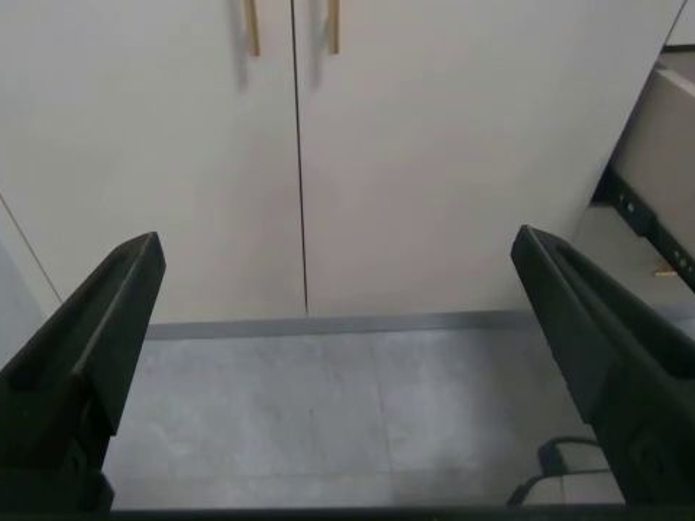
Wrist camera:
Give the depth of the surface at (7, 264) relative to the camera. (Unit: cm) Just the number.
=> 65.9
is the surface at (443, 230) nearer to camera compared to the surface at (416, 54)
=> nope
Judging by depth only, is the surface at (307, 167) nearer to the viewer than the surface at (239, 261)?
=> yep
For this image, determine the depth of the cabinet doors at (424, 145). (Unit: cm) Just the number.
=> 62.5
Tell me the distance from the camera to the surface at (28, 172). (Unit: cm) Just the number.
=> 57.6
What's the camera depth reading for the surface at (375, 107) in cm? Just the number.
=> 57.9
